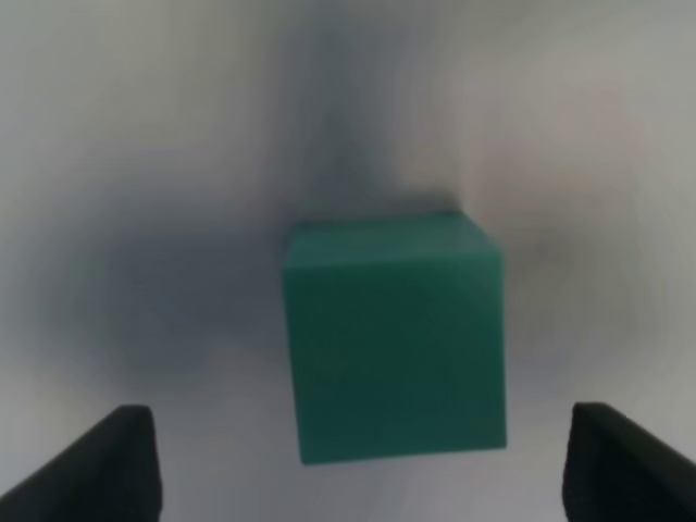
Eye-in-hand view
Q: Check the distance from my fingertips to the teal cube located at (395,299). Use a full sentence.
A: The straight-line distance between the gripper tips and the teal cube located at (395,299) is 2.5 cm.
